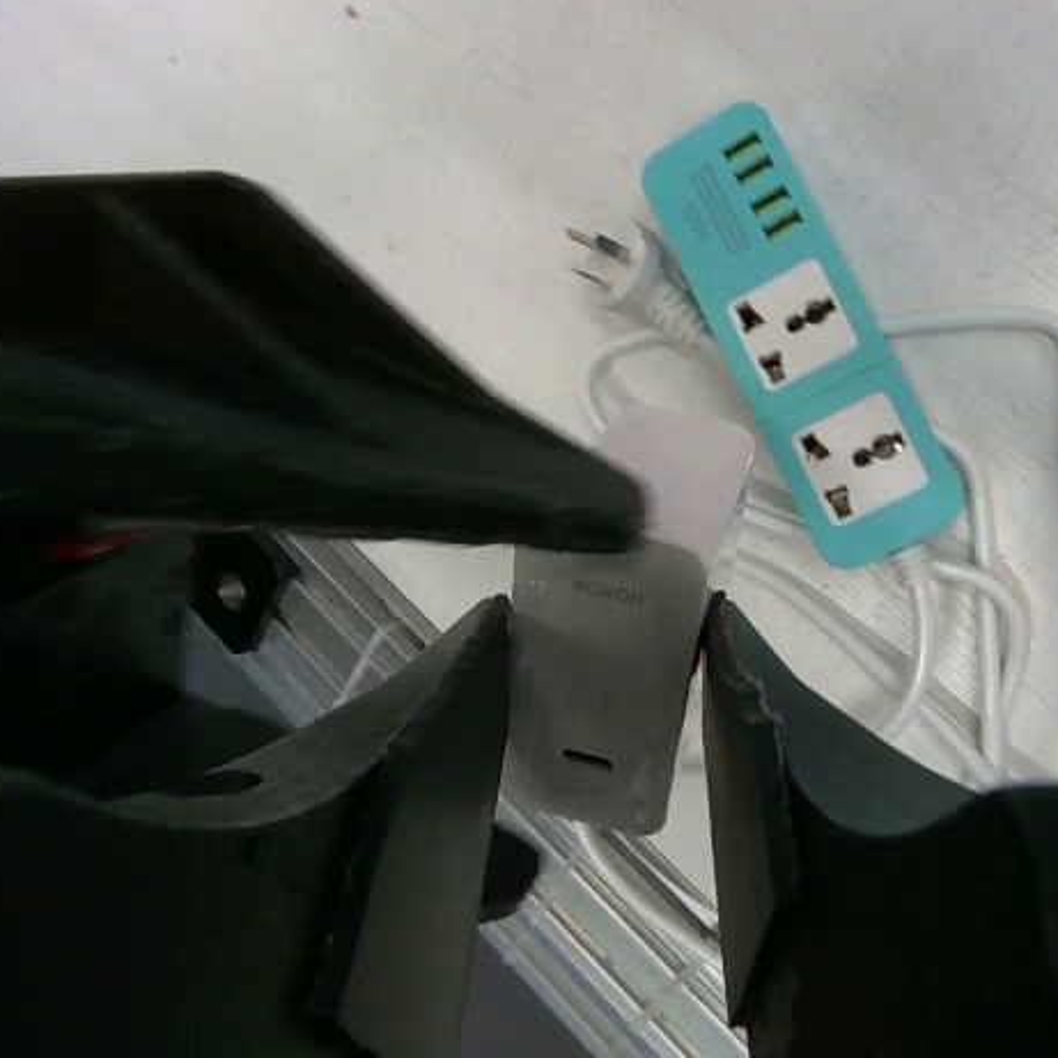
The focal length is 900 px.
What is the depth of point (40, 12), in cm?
49.9
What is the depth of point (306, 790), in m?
0.073
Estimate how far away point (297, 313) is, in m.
0.129
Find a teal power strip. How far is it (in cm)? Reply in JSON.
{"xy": [870, 478], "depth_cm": 28.7}
